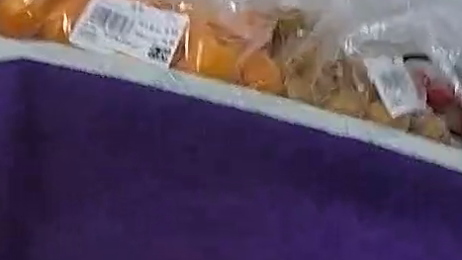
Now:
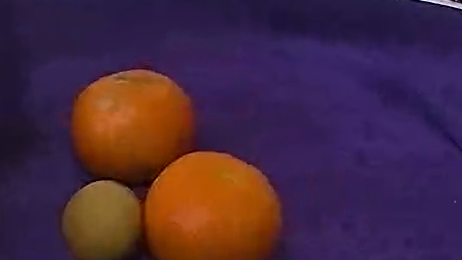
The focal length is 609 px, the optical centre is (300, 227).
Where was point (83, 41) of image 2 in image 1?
[109, 187]
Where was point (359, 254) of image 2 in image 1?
out of view
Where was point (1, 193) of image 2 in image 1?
out of view
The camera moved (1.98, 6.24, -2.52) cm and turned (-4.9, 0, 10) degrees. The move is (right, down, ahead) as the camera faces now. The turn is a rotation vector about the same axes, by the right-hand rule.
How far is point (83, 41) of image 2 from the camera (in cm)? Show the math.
Match in image 1: (109, 187)
Lens distortion: too large to triangulate
Depth by eye ≈ 25.5 cm
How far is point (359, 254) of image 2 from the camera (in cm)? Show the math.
Match in image 1: out of view, so can't triangulate
Depth by eye ≈ 20.4 cm
